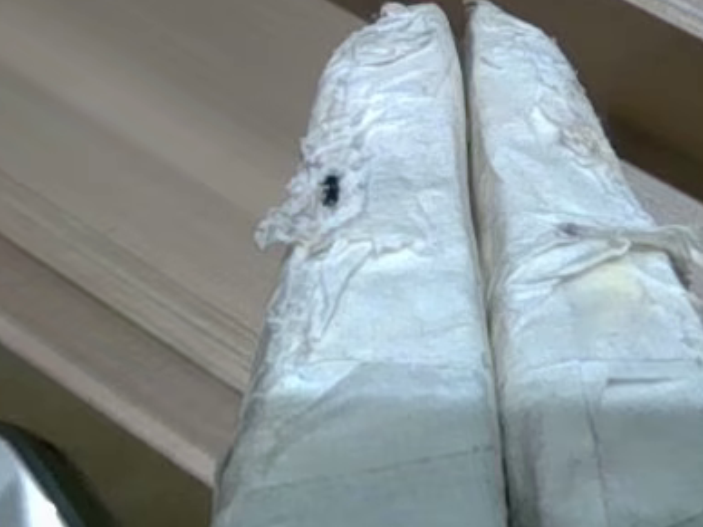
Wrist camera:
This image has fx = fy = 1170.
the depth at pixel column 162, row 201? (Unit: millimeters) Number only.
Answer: 521
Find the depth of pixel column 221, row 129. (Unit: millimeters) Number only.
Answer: 524
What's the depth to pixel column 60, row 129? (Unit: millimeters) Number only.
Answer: 532
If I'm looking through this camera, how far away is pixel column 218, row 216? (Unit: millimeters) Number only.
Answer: 517
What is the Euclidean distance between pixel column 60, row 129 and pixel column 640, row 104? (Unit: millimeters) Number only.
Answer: 256
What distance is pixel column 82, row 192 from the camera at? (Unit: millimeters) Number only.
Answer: 526
